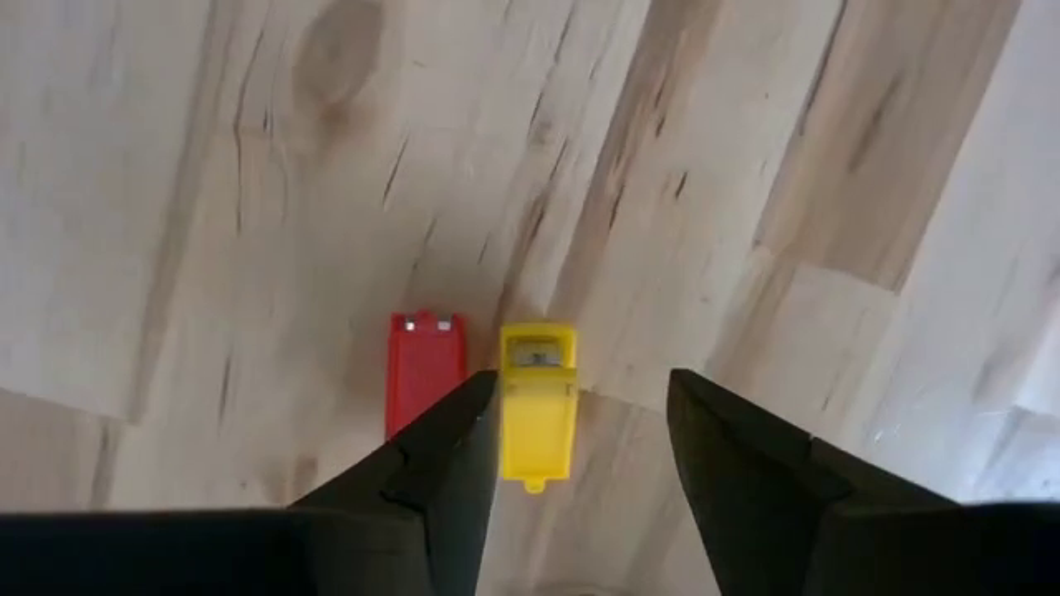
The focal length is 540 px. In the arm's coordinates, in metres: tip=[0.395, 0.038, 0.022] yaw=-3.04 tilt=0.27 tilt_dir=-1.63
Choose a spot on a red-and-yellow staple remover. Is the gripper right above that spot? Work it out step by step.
Red-and-yellow staple remover: at (537, 424)
Going straight down, the gripper lands at: (586, 379)
Error right in the image ≈ -0.011 m
Error up in the image ≈ -0.007 m
Image right, in the arm's axes = (cos(yaw), sin(yaw)) = (cos(-3.04), sin(-3.04)) = (-0.995, -0.101)
Image up, in the arm's axes = (-sin(yaw), cos(yaw)) = (0.101, -0.995)
Move = error right × image right + error up × image up = -0.011 × (-0.995, -0.101) + (-0.007) × (0.101, -0.995) = (0.010, 0.008) m
Goal = tip + move = (0.395, 0.038) + (0.010, 0.008) = (0.405, 0.046) m
Distance to move = √(0.010² + 0.008²) = 0.013 m
Lined up (within 0.02 m)? 0.013 < 0.02, so yes
